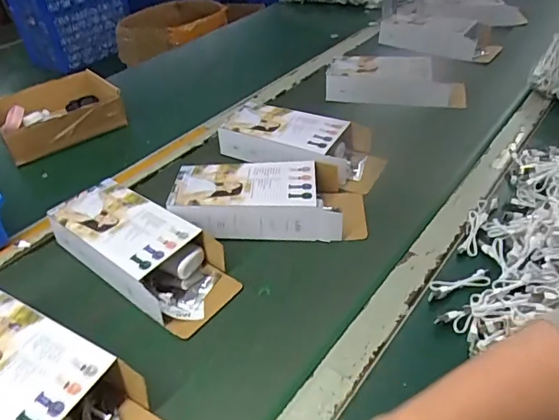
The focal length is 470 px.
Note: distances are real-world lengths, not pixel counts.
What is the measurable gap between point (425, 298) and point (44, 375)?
1.242 feet

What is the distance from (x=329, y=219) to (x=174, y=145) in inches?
13.46

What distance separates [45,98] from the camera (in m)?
0.924

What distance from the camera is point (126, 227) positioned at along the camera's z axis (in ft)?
1.828

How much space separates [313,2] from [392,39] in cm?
43.1

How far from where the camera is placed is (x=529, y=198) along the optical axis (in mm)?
597

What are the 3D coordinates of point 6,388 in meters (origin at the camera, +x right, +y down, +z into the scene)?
(-0.237, 0.154, 0.401)

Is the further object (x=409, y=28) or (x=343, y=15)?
(x=343, y=15)

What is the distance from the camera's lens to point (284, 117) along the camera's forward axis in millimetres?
735

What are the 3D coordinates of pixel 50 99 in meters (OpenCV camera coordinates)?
(-0.463, -0.223, 0.926)

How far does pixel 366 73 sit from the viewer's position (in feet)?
2.808

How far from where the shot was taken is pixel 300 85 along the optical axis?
3.003 ft

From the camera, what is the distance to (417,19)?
3.530 ft

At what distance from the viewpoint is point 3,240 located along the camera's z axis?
0.605 metres

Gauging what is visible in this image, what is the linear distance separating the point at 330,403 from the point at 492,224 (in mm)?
295

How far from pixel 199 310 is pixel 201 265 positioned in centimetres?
7.1

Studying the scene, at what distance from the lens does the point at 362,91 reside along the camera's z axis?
33.65 inches

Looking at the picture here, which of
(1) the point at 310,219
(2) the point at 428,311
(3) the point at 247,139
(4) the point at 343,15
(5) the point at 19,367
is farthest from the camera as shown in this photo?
(4) the point at 343,15

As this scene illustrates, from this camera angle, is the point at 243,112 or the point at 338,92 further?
the point at 338,92

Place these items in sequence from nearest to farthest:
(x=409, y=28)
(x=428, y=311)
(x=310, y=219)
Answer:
(x=428, y=311)
(x=310, y=219)
(x=409, y=28)

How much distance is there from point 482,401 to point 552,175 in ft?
1.303

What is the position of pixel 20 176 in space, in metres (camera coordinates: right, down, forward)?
(-0.428, -0.056, 0.758)

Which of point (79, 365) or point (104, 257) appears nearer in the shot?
point (79, 365)
